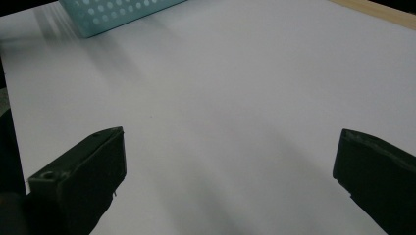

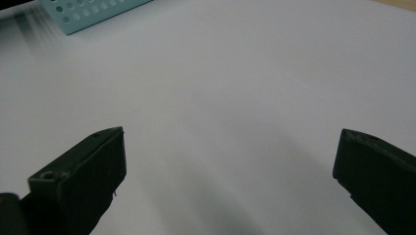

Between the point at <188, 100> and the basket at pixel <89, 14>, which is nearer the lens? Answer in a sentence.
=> Between the basket at pixel <89, 14> and the point at <188, 100>, the one closer to the camera is the point at <188, 100>.
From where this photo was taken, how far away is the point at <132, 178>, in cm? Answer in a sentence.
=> From the lens, the point at <132, 178> is about 17.8 centimeters away.
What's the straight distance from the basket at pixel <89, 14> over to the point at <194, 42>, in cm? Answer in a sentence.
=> The segment joining the basket at pixel <89, 14> and the point at <194, 42> has a length of 18.4 centimeters.
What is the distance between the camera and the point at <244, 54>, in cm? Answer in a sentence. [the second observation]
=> The point at <244, 54> appears at a camera distance of 26.4 centimeters.
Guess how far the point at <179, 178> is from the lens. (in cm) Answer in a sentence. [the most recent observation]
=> The point at <179, 178> has a depth from the camera of 17.4 centimeters.
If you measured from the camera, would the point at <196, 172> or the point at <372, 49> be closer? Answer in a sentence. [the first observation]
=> The point at <196, 172> and the point at <372, 49> differ in depth, and the closer of them is the point at <196, 172>.
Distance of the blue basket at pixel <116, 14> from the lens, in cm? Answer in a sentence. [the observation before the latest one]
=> The blue basket at pixel <116, 14> appears at a camera distance of 35.3 centimeters.
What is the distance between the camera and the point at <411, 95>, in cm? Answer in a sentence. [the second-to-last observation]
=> The range from the camera to the point at <411, 95> is 22.8 centimeters.
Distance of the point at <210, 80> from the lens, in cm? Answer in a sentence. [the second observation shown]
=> The range from the camera to the point at <210, 80> is 24.1 centimeters.
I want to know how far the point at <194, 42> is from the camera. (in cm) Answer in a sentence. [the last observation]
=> By my estimate, the point at <194, 42> is 29.1 centimeters from the camera.
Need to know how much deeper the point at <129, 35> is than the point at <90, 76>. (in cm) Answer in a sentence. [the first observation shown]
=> The distance from the camera to the point at <129, 35> exceeds that to the point at <90, 76> by 6.0 centimeters.
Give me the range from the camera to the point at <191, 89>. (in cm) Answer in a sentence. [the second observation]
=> Measured from the camera, the point at <191, 89> is 23.6 centimeters away.
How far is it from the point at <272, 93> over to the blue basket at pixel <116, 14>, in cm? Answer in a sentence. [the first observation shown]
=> The actual distance between the point at <272, 93> and the blue basket at pixel <116, 14> is close to 28.9 centimeters.
